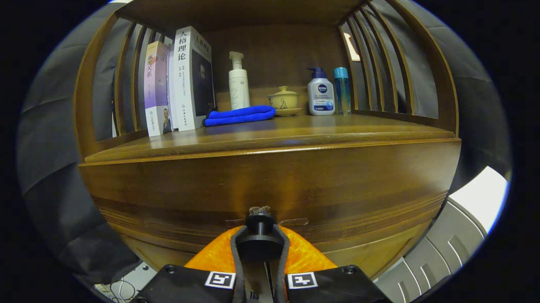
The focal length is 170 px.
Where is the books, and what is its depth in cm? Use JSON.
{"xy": [180, 82], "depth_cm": 24.9}
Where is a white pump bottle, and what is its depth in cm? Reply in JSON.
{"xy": [238, 82], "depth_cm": 33.0}
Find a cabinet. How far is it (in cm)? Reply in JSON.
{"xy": [271, 175], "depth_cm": 13.0}
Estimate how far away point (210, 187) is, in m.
0.14
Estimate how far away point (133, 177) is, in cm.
13.9
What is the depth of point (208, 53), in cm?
34.0
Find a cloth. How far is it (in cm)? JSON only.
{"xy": [239, 115], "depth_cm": 30.7}
